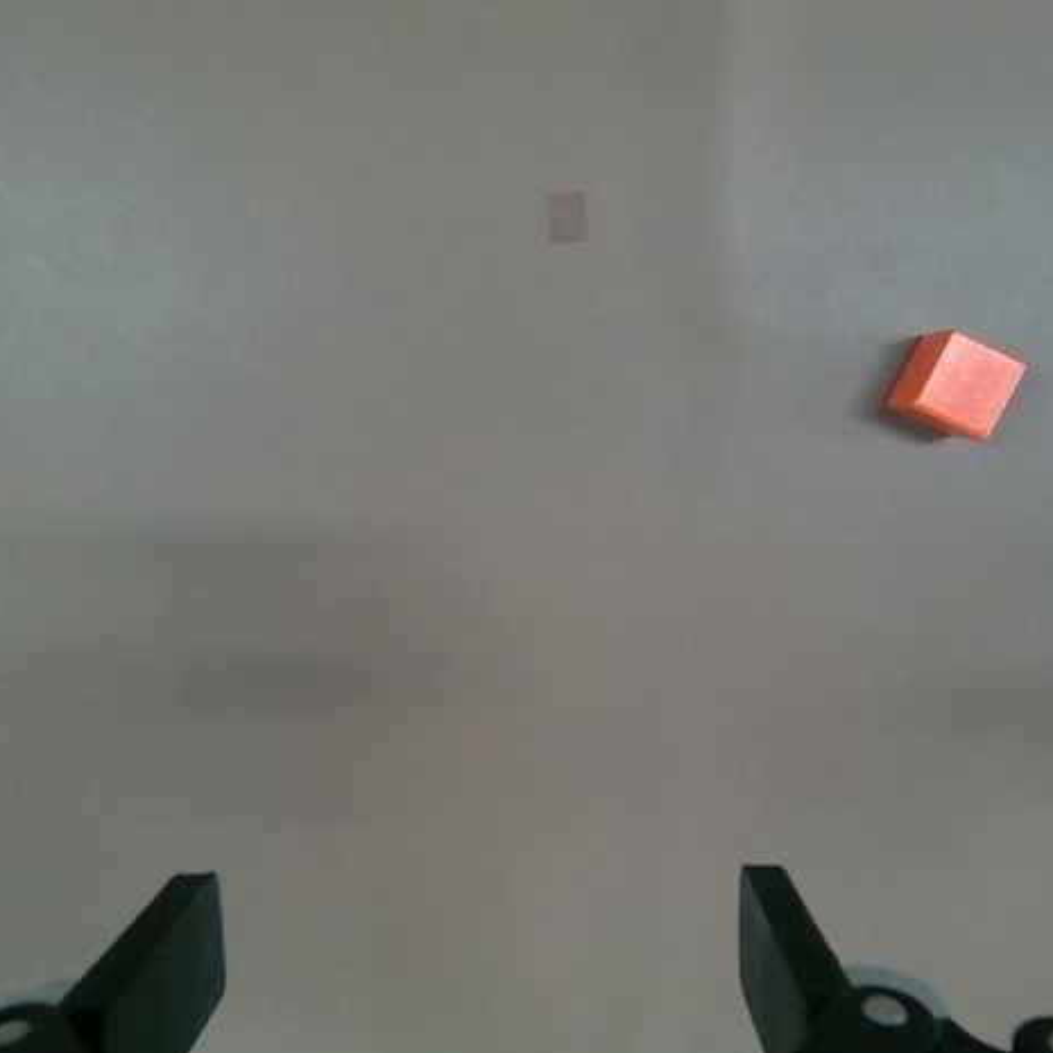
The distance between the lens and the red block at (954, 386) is 50.9 centimetres.
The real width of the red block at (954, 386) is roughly 6.0 centimetres.
